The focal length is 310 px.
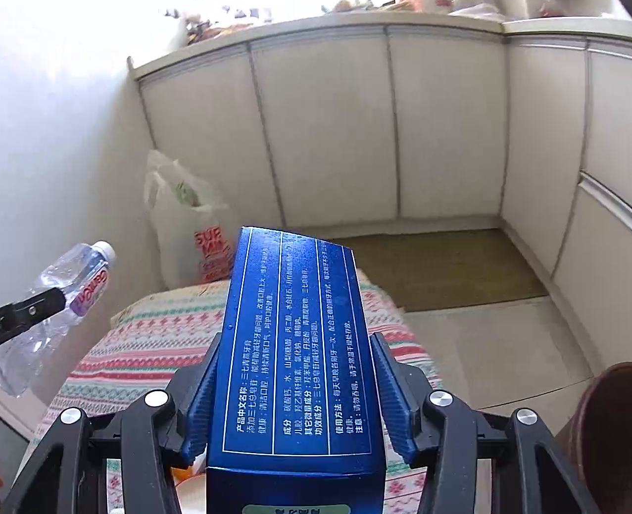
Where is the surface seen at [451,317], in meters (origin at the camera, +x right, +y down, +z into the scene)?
(0.369, 0.160, 0.759)

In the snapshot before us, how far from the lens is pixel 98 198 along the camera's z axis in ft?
2.16

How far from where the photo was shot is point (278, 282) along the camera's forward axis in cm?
12.3

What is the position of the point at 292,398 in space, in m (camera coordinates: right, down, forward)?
(-0.007, 0.044, 0.087)

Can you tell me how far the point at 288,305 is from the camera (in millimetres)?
115

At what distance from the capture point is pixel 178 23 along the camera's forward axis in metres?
0.98

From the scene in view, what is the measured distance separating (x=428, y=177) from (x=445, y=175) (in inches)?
2.47

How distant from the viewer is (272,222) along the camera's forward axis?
3.552 ft

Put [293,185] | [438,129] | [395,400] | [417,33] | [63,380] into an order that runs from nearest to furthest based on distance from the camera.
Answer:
[395,400]
[63,380]
[417,33]
[438,129]
[293,185]

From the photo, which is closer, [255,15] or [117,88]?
[117,88]

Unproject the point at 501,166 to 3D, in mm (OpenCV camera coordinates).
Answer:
(650, -316, 890)

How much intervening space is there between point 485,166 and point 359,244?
0.54 metres

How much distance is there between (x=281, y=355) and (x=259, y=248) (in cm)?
5.4

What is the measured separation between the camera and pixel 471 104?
0.79m

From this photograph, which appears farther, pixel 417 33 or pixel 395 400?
pixel 417 33

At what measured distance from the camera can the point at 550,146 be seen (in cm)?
60.7

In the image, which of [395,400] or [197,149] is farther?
[197,149]

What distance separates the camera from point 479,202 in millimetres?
981

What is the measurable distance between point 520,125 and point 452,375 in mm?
766

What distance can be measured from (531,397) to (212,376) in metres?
0.73

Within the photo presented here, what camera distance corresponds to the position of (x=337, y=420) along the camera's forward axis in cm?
8.4

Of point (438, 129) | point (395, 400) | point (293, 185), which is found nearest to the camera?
point (395, 400)

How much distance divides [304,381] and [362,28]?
932 mm
